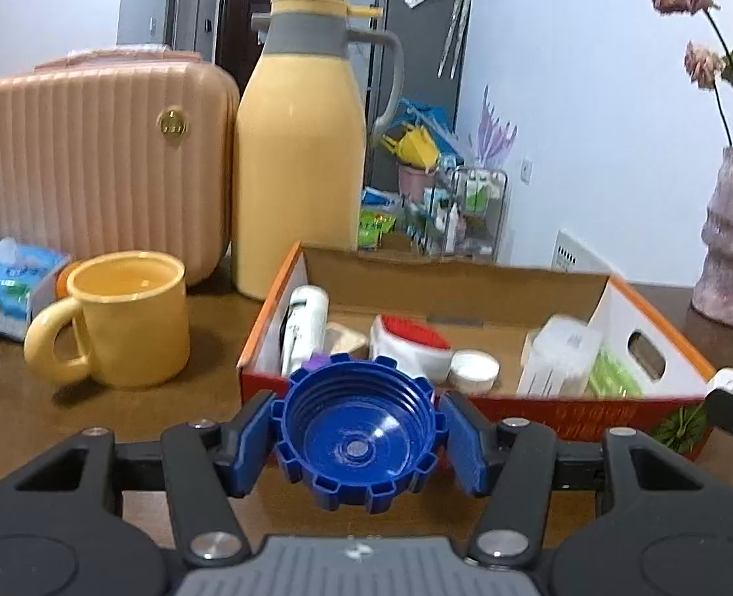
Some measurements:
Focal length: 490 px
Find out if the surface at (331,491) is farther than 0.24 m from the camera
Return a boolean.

false

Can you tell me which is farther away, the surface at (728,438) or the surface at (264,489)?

The surface at (728,438) is the more distant one.

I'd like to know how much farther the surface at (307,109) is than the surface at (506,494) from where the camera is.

It's 0.364 m deeper.

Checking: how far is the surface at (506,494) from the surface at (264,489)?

Approximately 0.228 m.

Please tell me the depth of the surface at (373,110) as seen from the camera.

Looks like 2.874 m.

